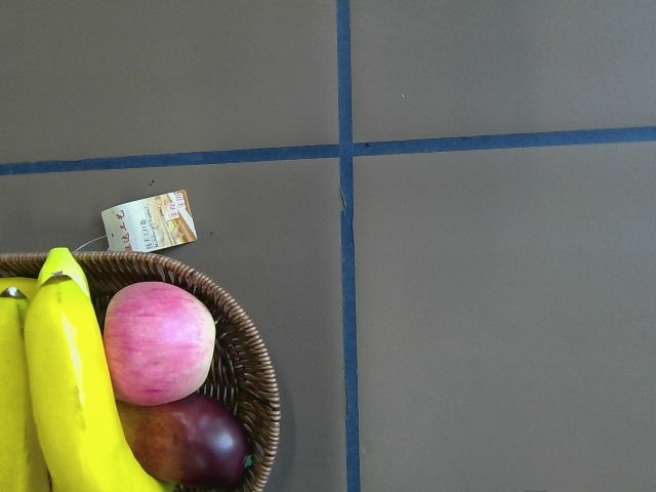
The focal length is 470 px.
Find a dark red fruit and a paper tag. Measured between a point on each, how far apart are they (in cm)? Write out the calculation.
Dark red fruit: pixel (190, 440), depth ≈ 31.6 cm
Paper tag: pixel (150, 221), depth ≈ 37.5 cm
Offset in the image plane ≈ 15.6 cm
Depth offset = 37.5 - 31.6 = 5.9 cm
Distance = √(offset in the image plane² + depth offset²) = √(15.6² + 5.9²) = 16.7 cm
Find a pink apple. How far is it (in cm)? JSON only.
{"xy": [158, 341], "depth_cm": 29.5}
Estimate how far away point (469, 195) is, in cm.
34.8
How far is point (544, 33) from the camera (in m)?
0.336
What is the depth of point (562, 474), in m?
0.346
